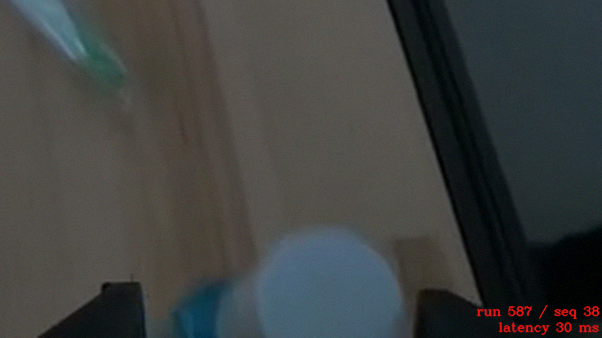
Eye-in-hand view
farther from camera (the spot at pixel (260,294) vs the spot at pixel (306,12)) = spot at pixel (306,12)
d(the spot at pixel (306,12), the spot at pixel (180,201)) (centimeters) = 7.9
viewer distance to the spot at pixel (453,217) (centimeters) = 23.5
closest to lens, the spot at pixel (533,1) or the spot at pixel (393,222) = spot at pixel (393,222)
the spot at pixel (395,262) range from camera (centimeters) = 22.0
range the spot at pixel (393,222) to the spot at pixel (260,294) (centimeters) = 12.5
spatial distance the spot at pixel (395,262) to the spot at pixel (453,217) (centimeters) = 2.7
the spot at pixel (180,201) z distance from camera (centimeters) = 20.3
